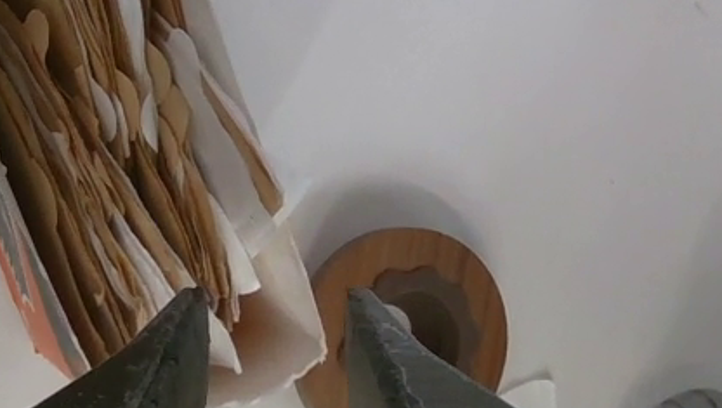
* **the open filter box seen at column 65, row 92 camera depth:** 184 mm.
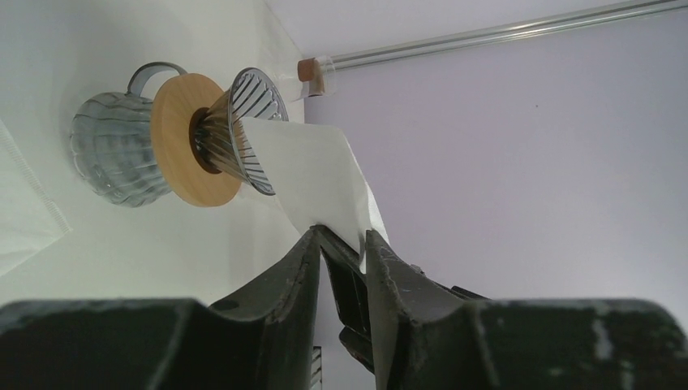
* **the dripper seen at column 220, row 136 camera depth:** 271 mm.
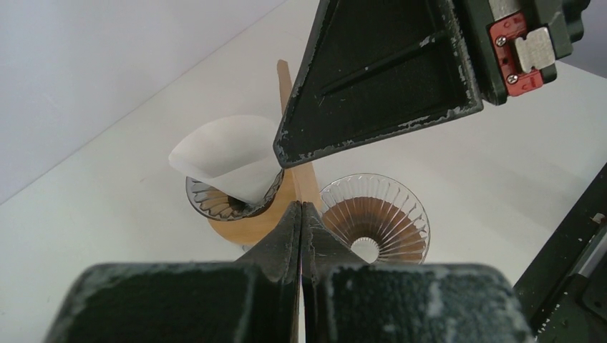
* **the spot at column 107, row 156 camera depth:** 598 mm.
